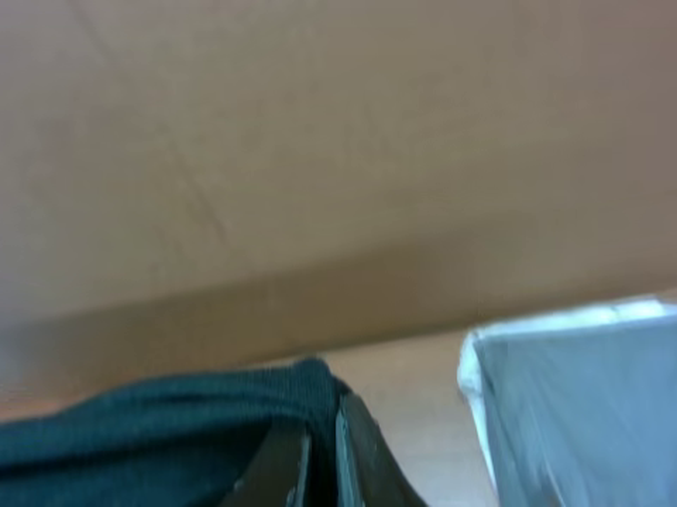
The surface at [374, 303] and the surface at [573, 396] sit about 10.0in from each other.
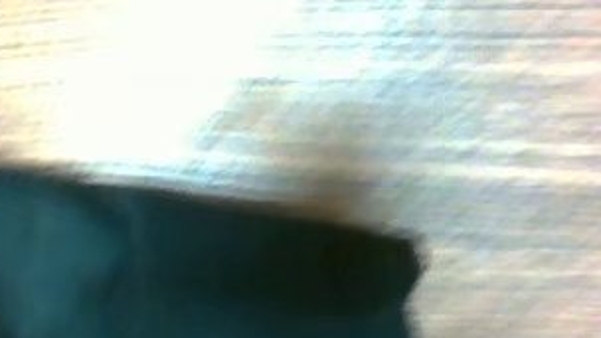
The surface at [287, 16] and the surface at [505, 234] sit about 2.6in from each other.
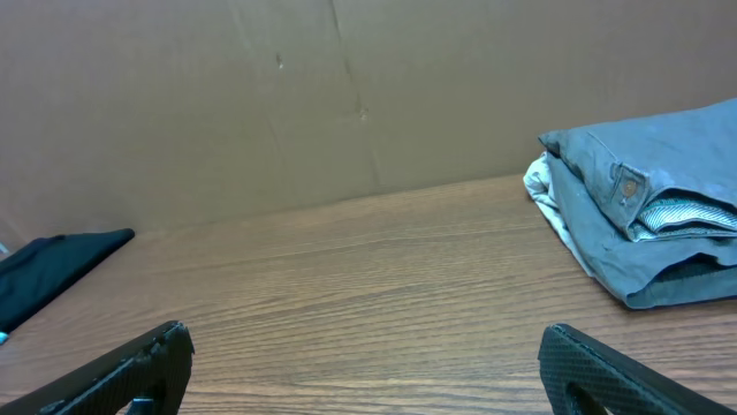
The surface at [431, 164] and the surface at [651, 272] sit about 14.5in from each other.
